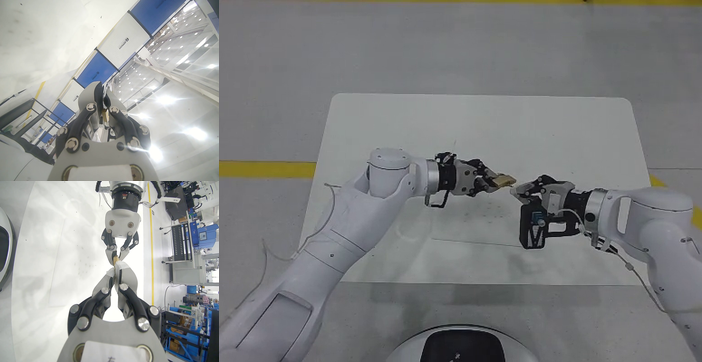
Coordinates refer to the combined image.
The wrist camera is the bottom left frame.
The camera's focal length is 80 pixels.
Prompt: distance pixel (134, 202) and pixel (168, 182)
A: 3.40 m
B: 8.76 m
C: 5.46 m
D: 14.05 m
Response: C

Prompt: Say which is more distant from the camera: pixel (168, 182) or pixel (183, 320).
A: pixel (183, 320)
B: pixel (168, 182)
Response: B

Prompt: What depth would a depth sensor at the camera report for pixel (134, 202)?
A: 0.33 m
B: 0.09 m
C: 0.18 m
Response: C

Prompt: Is pixel (128, 185) farther from the camera than pixel (160, 302), or is it the other way around?
A: pixel (128, 185)
B: pixel (160, 302)
Response: B

Prompt: Along the viewing direction, how far away is pixel (147, 193)?
A: 0.74 m
B: 2.27 m
C: 1.30 m
D: 3.97 m
Response: B

Prompt: What is the depth value of pixel (195, 330)?
A: 1.85 m
B: 8.62 m
C: 3.99 m
Response: A

Prompt: Straight-line distance, pixel (195, 330) to pixel (147, 193)?
A: 1.99 m
B: 3.98 m
C: 1.00 m
D: 7.96 m
Response: B

Prompt: Quick check: how far is pixel (183, 320) from pixel (128, 185)?
A: 3.54 m
B: 1.80 m
Response: A

